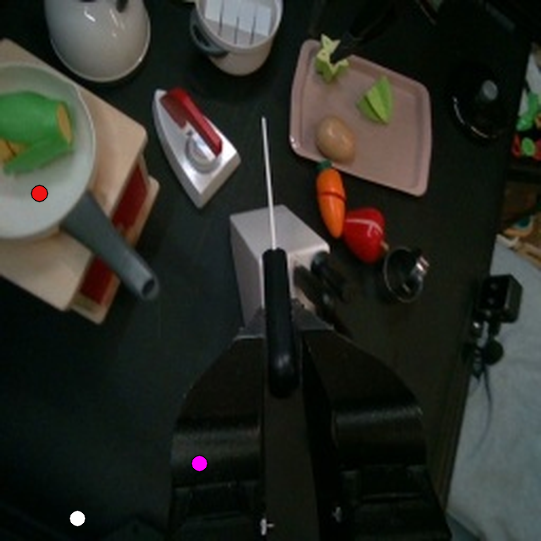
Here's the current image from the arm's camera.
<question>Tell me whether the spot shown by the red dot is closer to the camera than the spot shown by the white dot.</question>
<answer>yes</answer>
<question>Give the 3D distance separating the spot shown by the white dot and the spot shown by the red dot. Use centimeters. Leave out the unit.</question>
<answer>26.4</answer>
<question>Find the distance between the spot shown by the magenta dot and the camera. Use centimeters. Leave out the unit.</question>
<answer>6.9</answer>
